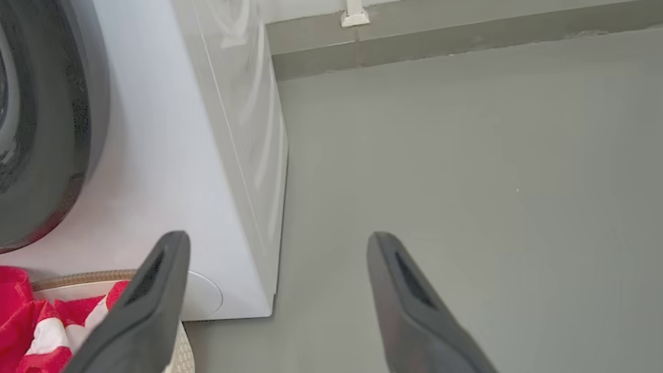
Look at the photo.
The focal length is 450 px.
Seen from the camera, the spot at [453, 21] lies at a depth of 1.196 m.
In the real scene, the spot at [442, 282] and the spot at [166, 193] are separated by 0.388 m, point to point.
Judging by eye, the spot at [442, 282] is 0.634 m from the camera.
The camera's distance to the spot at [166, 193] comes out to 0.450 m.
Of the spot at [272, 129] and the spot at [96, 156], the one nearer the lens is the spot at [96, 156].
